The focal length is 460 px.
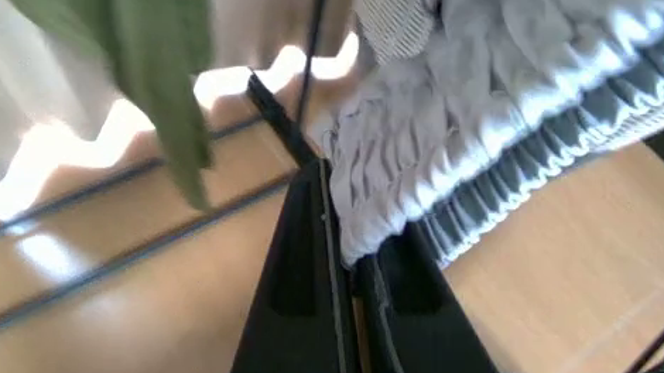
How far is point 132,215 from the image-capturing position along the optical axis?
2.824 ft

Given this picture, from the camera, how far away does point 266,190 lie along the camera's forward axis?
949mm

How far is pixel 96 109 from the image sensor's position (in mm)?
835

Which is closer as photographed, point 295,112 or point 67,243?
point 67,243

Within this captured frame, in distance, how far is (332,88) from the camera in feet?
3.538

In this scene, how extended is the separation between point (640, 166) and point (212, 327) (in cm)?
107.8

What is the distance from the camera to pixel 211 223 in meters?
0.889

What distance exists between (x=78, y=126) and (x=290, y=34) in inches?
18.15

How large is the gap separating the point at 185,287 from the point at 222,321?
3.64 inches

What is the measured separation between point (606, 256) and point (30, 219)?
1168 mm

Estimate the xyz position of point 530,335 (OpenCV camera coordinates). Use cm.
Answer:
(37.6, 28.5, 89.2)

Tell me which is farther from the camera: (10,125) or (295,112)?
(295,112)

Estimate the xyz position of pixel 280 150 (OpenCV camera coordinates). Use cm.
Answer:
(-11.4, -7.7, 99.1)

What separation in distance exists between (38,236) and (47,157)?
14.8 cm

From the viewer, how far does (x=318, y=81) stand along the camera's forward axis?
3.510 feet

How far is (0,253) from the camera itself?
2.555ft

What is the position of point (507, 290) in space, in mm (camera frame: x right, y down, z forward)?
(349, 209, 937)

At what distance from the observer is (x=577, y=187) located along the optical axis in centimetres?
110.1

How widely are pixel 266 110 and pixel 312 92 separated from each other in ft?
0.380

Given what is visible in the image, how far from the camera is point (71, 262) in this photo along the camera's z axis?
79.7cm

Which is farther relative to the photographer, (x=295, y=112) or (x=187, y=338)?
(x=295, y=112)
